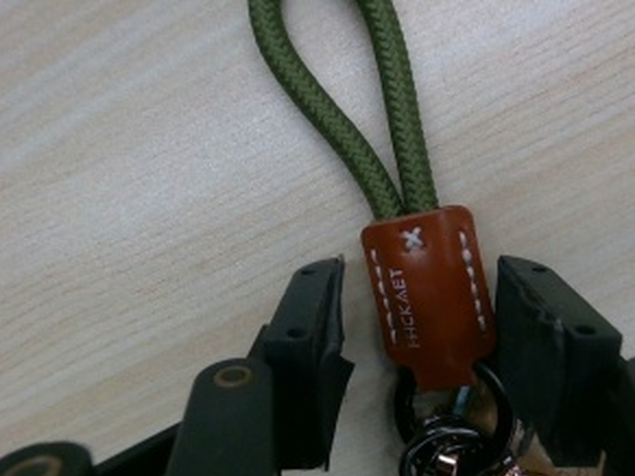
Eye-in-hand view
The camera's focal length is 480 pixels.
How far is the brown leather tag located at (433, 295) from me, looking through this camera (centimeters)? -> I'd estimate 9.8cm.
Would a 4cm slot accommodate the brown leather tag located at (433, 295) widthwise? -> Yes
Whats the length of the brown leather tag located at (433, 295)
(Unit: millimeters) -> around 35mm
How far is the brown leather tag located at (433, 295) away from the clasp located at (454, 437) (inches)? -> Roughly 1.1in in a straight line.
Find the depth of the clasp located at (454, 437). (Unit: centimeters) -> Its depth is about 9.3cm.
